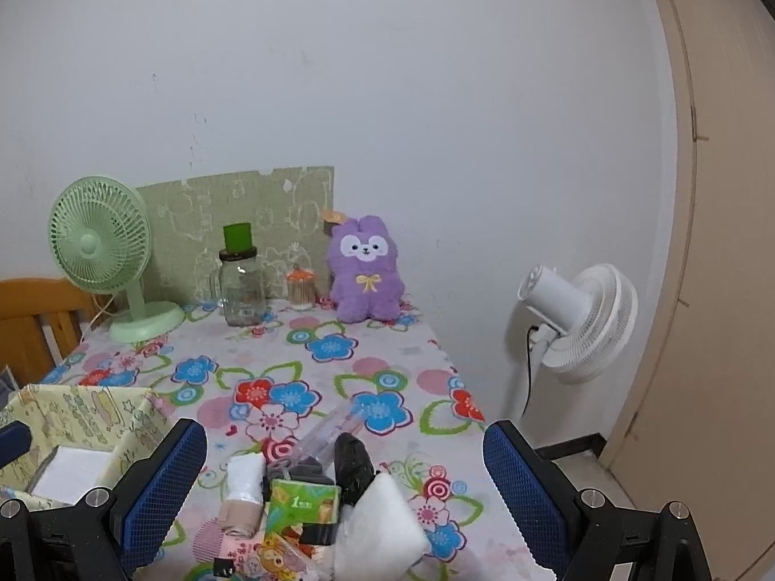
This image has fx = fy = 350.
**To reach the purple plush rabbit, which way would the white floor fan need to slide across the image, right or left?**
left

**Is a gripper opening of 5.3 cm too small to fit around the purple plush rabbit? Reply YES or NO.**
YES

